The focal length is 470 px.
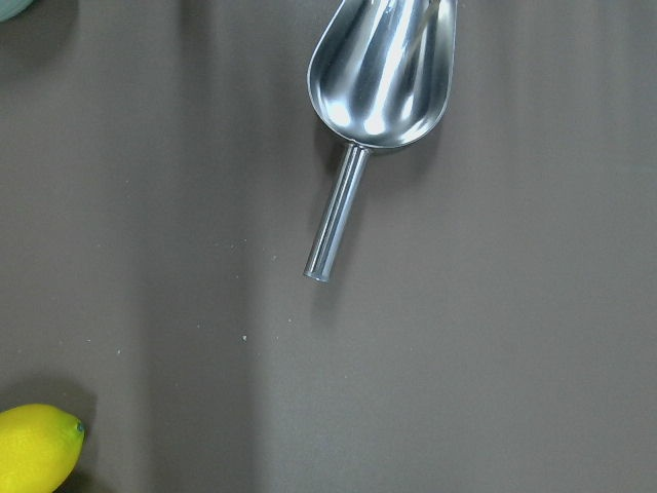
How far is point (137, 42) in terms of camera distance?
36.6 centimetres

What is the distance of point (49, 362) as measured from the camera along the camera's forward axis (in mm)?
371

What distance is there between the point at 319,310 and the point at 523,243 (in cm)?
16.8

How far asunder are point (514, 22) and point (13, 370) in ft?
1.56

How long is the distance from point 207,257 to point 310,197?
0.09m

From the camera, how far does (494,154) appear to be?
0.37m

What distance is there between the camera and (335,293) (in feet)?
1.22

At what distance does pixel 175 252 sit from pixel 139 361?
9.0cm

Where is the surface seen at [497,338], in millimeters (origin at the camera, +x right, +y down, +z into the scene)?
(132, 74, 375)

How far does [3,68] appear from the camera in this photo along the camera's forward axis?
0.36 m

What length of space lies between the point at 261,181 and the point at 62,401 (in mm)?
233

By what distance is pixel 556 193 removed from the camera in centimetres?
37.3

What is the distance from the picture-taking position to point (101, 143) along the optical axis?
36.7 cm

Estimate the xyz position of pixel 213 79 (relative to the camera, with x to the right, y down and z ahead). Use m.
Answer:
(-0.090, -0.128, 0.367)

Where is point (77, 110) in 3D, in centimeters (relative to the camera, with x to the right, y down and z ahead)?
(-19.5, -10.4, 36.6)

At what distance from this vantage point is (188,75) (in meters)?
0.37

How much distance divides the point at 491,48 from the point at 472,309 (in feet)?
0.67

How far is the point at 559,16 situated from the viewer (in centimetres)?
37.0

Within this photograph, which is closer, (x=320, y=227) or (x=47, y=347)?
(x=320, y=227)

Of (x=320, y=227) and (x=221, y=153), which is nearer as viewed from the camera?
(x=320, y=227)

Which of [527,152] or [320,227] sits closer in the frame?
[320,227]
